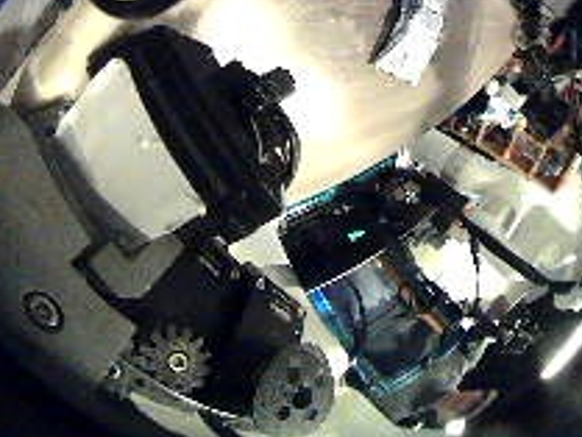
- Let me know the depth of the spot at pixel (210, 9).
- 87 mm.
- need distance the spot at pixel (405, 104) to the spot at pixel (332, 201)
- 296 mm.
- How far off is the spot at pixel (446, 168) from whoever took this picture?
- 406 mm.
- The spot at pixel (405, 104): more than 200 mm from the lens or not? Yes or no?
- Yes.
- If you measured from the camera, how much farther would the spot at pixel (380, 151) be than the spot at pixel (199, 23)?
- 214 mm.
